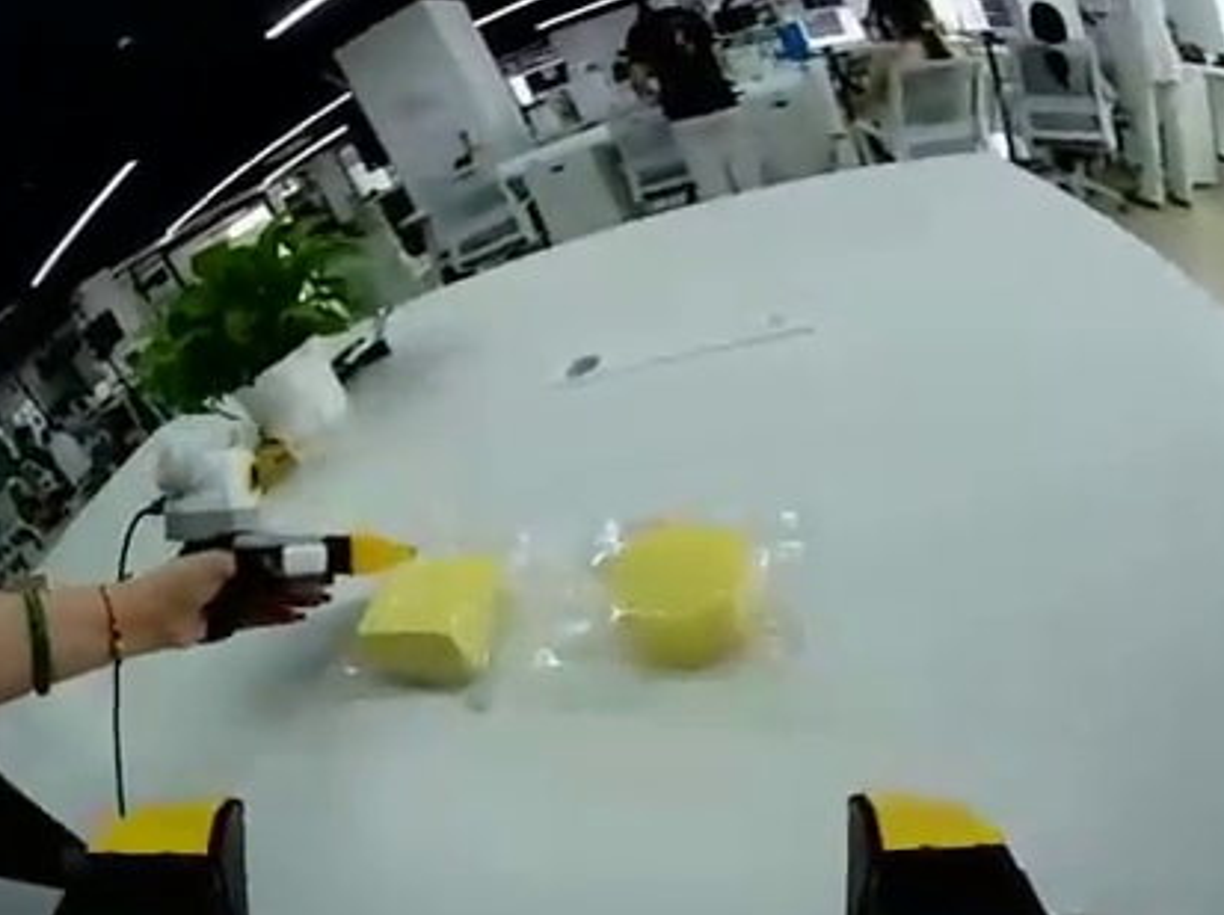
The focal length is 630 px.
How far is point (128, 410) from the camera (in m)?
4.846
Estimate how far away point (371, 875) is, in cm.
30.3
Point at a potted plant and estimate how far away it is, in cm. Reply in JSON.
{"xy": [238, 333], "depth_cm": 67.7}
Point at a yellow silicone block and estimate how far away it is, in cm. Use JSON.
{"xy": [431, 629], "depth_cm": 37.5}
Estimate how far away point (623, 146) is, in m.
2.765
